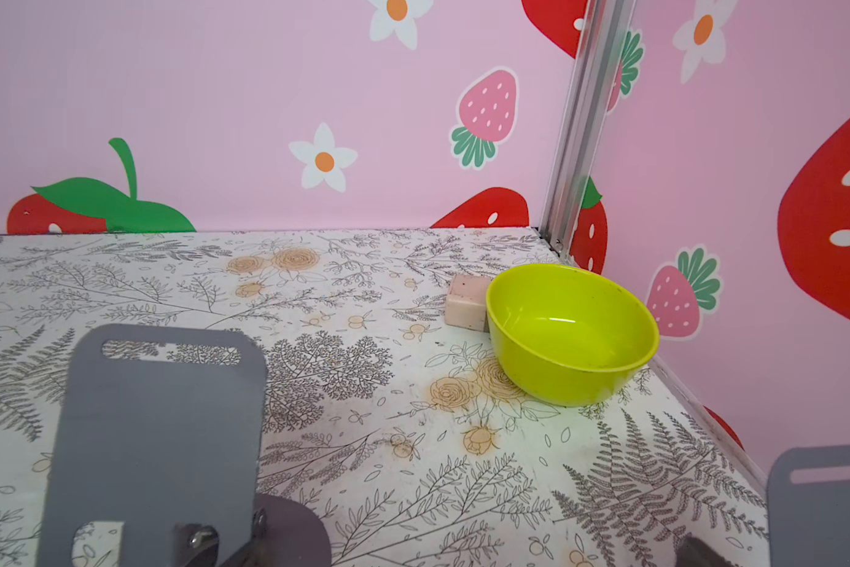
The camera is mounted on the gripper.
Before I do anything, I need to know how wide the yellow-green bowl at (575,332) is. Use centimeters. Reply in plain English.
To fit around the yellow-green bowl at (575,332), the fingers should spread 10.9 cm.
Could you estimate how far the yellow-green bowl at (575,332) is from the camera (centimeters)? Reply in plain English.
The estimated depth of the yellow-green bowl at (575,332) from the camera is 31.6 cm.
